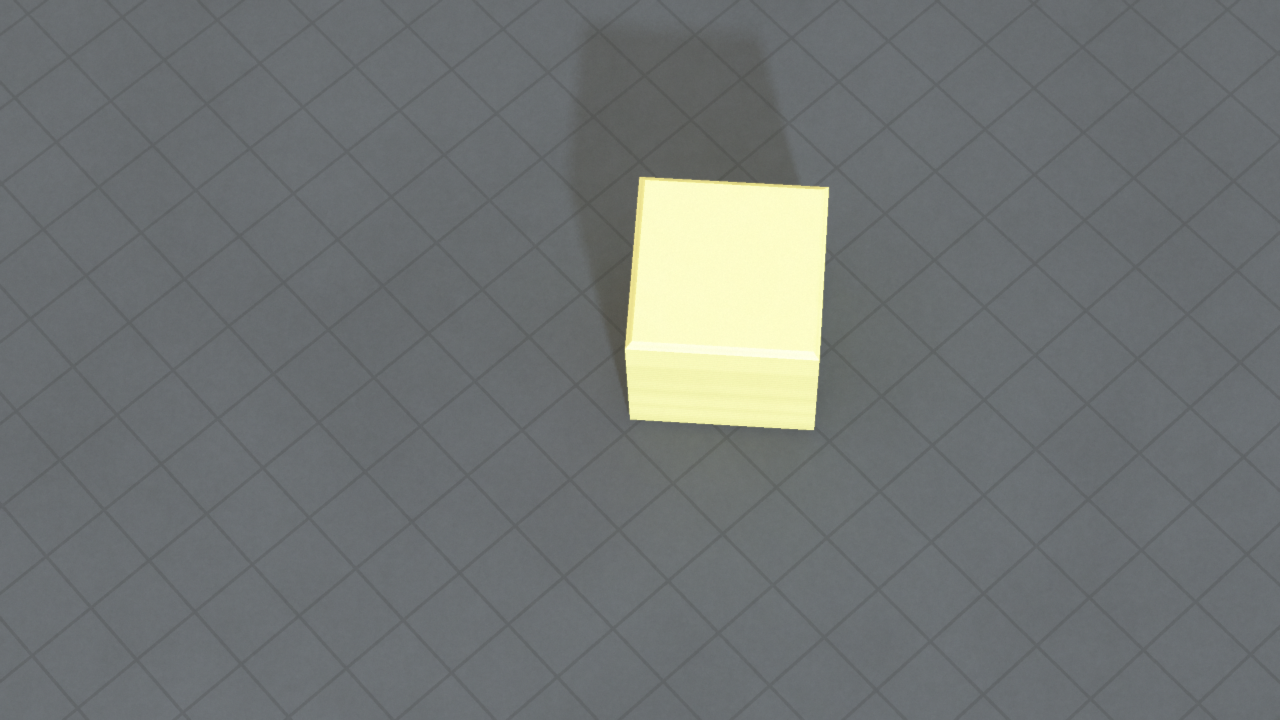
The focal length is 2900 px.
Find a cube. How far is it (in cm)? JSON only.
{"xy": [726, 303], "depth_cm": 40.7}
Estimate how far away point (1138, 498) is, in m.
0.42
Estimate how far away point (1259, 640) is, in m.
0.41
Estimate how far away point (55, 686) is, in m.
0.41
